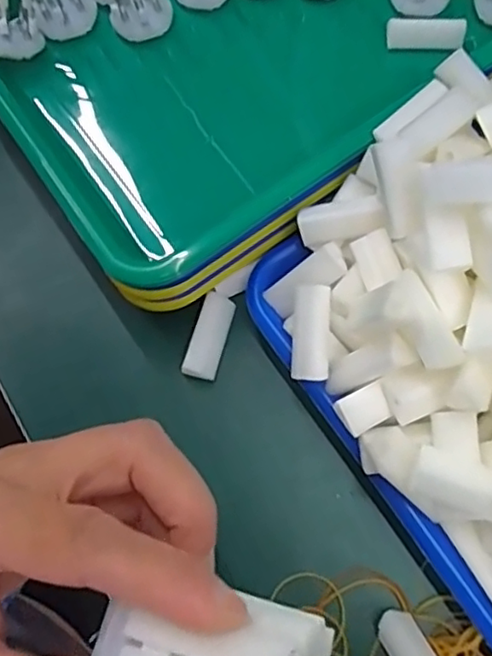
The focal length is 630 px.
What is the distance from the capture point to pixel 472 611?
275 mm

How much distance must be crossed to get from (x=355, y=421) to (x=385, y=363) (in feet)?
0.11

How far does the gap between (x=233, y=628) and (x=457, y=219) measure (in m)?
0.17

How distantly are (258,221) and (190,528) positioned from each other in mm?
170

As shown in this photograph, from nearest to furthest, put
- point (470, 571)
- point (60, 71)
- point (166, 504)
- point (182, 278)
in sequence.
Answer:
point (166, 504)
point (470, 571)
point (182, 278)
point (60, 71)

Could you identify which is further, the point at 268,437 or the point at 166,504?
the point at 268,437

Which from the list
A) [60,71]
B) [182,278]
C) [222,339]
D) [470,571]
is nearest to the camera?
[470,571]

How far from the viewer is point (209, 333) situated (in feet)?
1.13

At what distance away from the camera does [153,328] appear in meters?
0.35

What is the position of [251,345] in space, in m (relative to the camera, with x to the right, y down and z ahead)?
(0.003, 0.009, 0.351)

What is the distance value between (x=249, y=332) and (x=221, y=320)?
0.02 metres

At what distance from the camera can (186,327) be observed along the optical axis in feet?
1.12

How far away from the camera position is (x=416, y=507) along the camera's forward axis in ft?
0.93

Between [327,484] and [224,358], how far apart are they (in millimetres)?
86

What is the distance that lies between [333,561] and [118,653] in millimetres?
167

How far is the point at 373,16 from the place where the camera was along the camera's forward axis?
0.40 meters

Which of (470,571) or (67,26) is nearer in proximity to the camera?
(470,571)

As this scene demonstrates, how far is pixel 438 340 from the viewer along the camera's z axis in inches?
10.32

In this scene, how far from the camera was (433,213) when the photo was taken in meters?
0.26

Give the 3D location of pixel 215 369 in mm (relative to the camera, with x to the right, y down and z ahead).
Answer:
(-16, 22, 347)

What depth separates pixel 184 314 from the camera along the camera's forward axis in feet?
1.11

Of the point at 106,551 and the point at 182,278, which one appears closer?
the point at 106,551

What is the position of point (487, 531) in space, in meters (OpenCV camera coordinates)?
(0.103, 0.087, 0.271)
